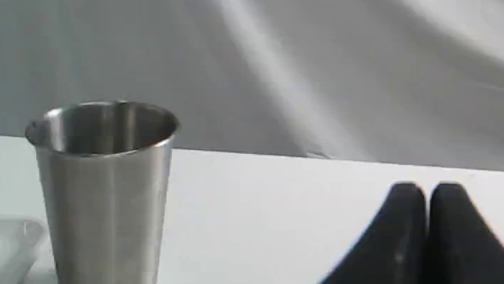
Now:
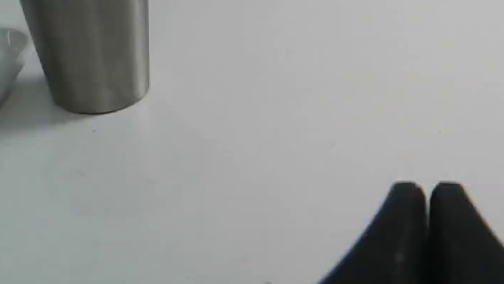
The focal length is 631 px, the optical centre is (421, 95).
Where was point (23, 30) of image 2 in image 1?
[42, 223]
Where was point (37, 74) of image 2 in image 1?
[49, 268]
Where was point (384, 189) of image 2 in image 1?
out of view
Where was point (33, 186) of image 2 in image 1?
out of view
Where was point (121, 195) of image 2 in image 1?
out of view
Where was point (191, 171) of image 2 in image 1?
out of view
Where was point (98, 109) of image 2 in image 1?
out of view
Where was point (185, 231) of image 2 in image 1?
out of view
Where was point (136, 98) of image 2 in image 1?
out of view
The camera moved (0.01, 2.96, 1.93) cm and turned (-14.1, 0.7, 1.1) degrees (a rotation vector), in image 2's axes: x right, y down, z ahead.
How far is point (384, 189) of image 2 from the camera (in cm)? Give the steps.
Match in image 1: out of view, so can't triangulate
Depth by eye ≈ 39.9 cm
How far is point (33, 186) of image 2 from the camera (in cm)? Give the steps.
Match in image 1: out of view, so can't triangulate
Depth by eye ≈ 35.6 cm
